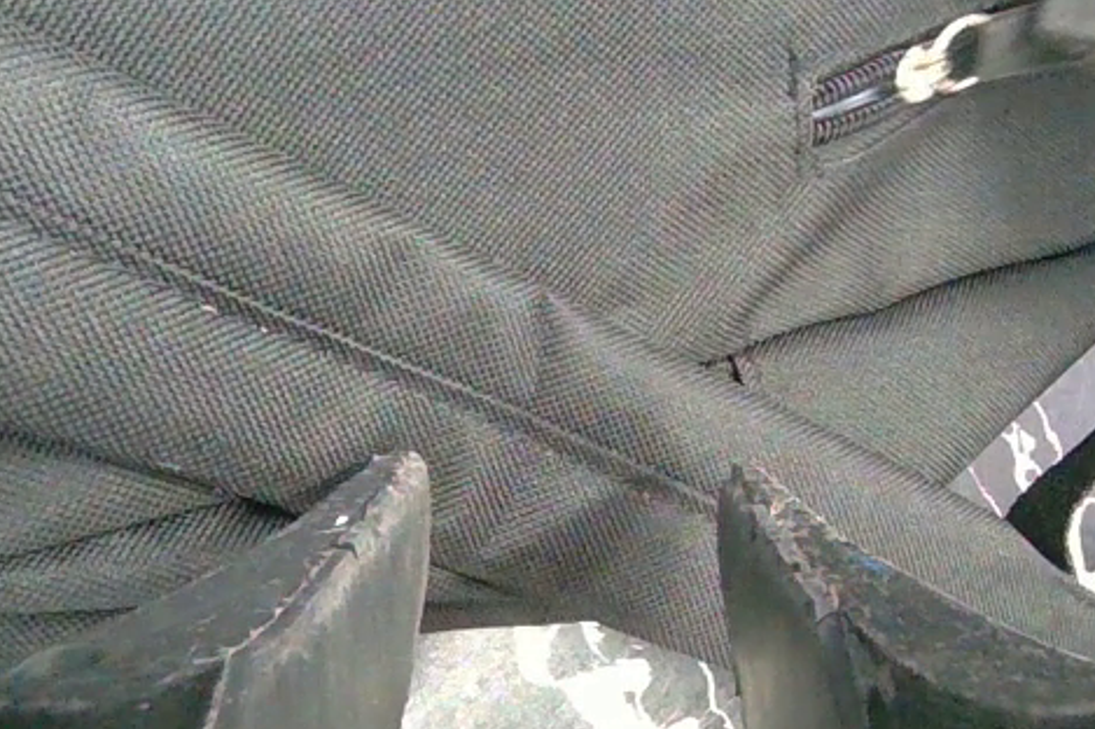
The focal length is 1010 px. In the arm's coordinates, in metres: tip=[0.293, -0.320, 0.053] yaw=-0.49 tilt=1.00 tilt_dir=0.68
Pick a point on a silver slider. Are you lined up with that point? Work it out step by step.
Silver slider: pixel (944, 54)
Spot straight below the gripper: (565, 480)
Gap right in the image ≈ 0.062 m
Gap up in the image ≈ 0.068 m
Image right, in the arm's axes = (cos(yaw), sin(yaw)) = (cos(-0.49), sin(-0.49)) = (0.882, -0.471)
Image up, in the arm's axes = (-sin(yaw), cos(yaw)) = (0.471, 0.882)
Move = gap right * image right + gap up * image up = 0.062 * (0.882, -0.471) + 0.068 * (0.471, 0.882) = (0.087, 0.031) m
Goal = tip + move = (0.293, -0.320) + (0.087, 0.031) = (0.380, -0.289) m
Distance to move = sqrt(0.087^2 + 0.031^2) = 0.092 m
Lined up (within 0.02 m)? 0.092 >= 0.02, so no
